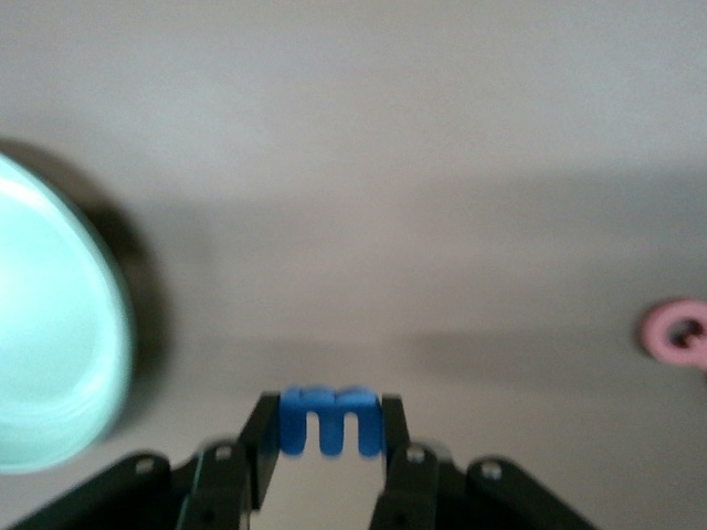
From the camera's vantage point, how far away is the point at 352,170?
212mm

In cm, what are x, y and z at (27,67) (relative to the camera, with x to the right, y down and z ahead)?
(-17.0, -10.4, 21.9)

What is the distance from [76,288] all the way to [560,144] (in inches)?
10.48

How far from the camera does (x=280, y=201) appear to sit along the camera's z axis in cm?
22.1

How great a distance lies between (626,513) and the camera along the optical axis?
242mm

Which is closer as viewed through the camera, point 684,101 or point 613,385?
point 684,101

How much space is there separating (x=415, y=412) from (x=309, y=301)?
0.286 feet

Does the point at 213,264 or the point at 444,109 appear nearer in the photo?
the point at 444,109

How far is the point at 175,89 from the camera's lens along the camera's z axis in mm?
213

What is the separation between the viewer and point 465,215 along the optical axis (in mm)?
211

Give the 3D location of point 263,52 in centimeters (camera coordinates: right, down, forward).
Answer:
(-4.5, -10.4, 20.3)

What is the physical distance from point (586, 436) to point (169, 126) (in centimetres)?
27.7

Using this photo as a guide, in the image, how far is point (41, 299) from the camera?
248 millimetres

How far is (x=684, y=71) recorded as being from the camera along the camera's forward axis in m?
0.183

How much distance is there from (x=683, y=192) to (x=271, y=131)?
19.6cm

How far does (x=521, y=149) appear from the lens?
0.200m

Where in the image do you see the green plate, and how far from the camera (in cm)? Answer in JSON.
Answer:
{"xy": [44, 342], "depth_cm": 25.5}
